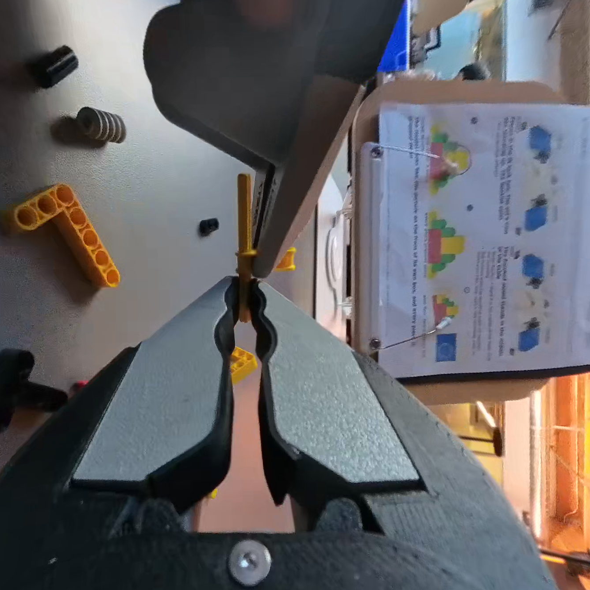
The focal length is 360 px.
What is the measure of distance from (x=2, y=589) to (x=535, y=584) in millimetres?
76

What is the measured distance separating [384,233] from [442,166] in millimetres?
93

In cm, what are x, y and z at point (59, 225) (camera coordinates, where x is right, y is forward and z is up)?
(-8.0, 11.2, 2.3)

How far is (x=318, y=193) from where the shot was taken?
4.79 inches

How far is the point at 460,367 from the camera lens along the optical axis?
422 mm

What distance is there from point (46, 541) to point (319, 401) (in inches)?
2.21

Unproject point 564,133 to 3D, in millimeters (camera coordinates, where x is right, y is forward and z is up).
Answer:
(279, 435, 169)

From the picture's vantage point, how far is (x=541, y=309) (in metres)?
0.441

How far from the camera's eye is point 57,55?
0.362 feet

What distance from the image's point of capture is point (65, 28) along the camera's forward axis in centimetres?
12.0

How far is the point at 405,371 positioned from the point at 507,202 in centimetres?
20.9

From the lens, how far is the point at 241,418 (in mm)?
246

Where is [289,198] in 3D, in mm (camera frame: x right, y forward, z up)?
(-3, 113, 30)

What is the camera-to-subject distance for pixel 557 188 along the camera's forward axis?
1.436 ft

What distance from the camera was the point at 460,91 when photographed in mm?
405

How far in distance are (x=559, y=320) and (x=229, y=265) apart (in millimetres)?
404

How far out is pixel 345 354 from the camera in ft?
0.318
